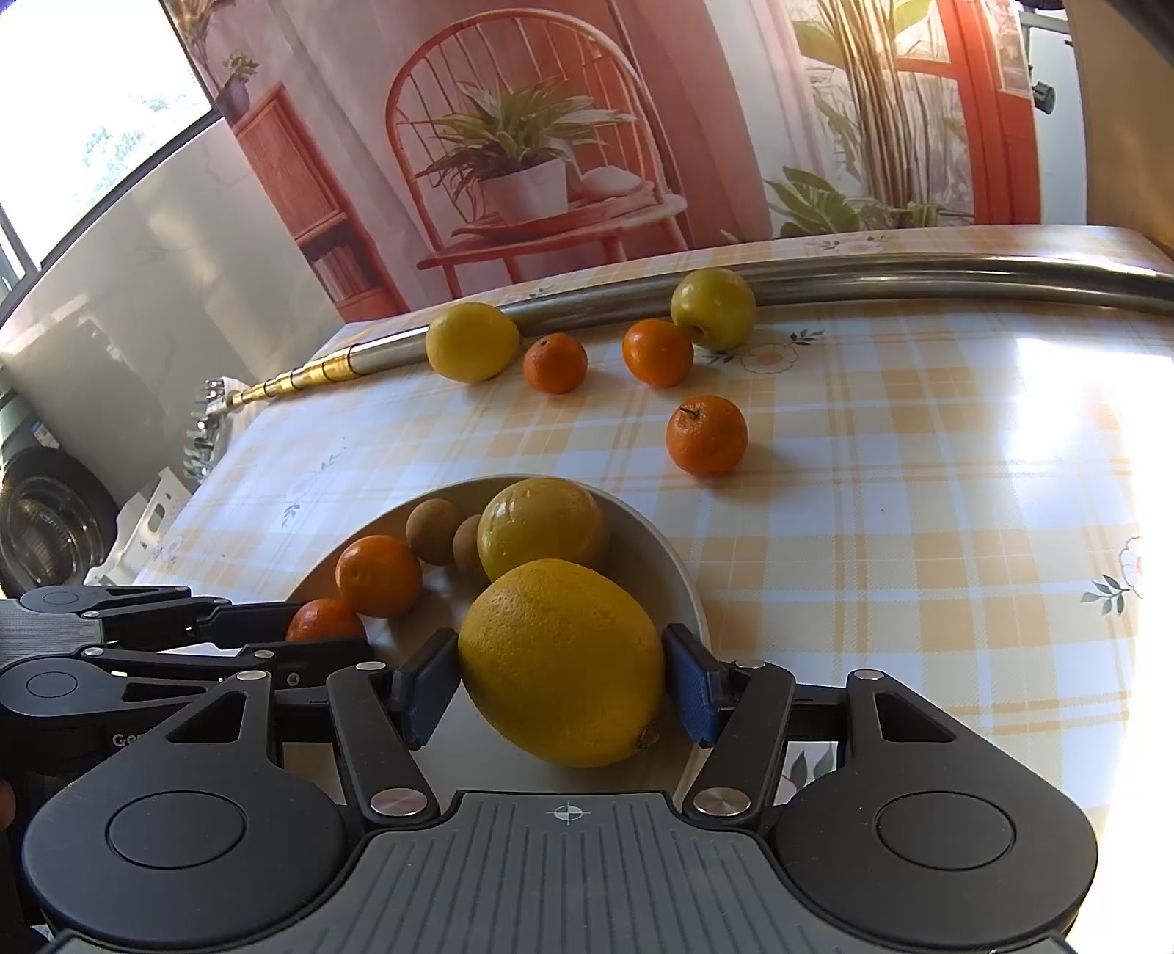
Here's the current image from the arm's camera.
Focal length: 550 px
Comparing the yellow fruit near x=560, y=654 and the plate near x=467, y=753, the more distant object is the plate.
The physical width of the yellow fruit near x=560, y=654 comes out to 50 millimeters.
